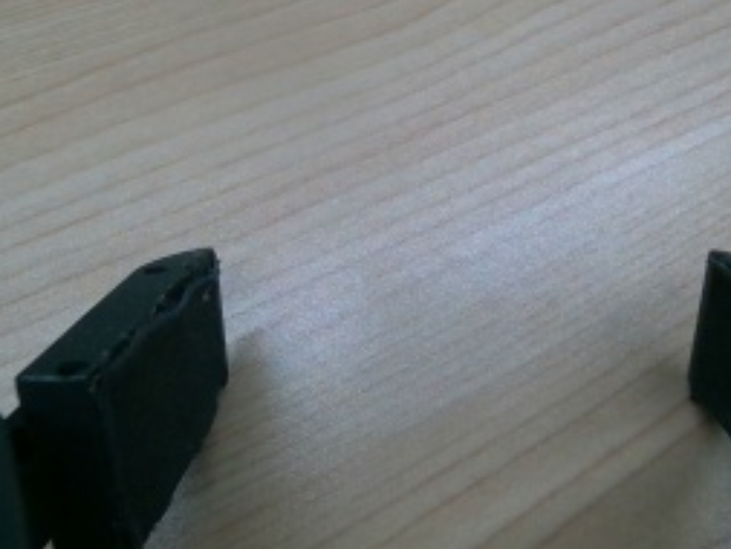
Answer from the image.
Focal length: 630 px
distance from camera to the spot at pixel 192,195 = 121 millimetres
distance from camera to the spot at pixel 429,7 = 142 millimetres
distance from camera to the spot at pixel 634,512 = 92 millimetres
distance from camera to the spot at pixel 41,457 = 66 millimetres
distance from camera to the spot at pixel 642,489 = 94 millimetres
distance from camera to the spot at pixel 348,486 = 96 millimetres
